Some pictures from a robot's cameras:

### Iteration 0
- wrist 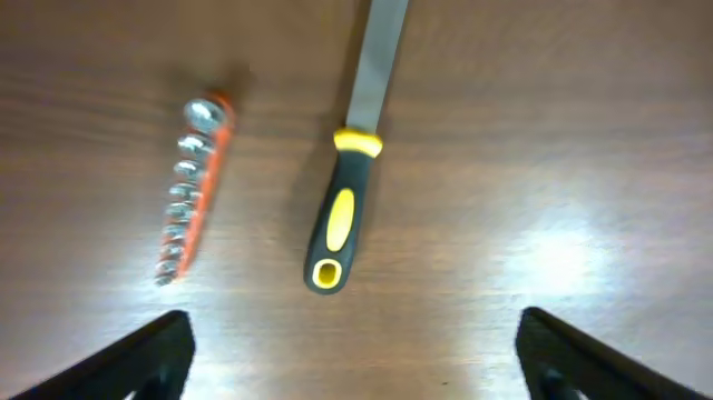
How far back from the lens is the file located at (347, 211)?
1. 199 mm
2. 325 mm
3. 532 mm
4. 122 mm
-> 1.

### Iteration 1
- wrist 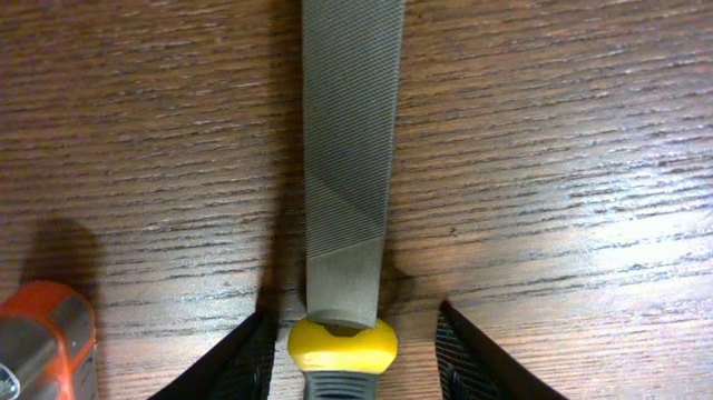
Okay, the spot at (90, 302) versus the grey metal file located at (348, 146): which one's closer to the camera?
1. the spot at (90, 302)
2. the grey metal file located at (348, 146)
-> 2.
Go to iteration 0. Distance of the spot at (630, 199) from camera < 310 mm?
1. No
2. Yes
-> 2.
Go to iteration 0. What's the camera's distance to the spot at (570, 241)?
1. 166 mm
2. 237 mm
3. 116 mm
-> 2.
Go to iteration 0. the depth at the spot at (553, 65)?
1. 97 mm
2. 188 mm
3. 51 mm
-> 2.
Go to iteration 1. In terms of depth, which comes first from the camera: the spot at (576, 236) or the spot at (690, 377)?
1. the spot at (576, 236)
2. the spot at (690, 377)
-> 1.
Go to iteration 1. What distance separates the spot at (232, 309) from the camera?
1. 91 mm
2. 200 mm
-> 1.
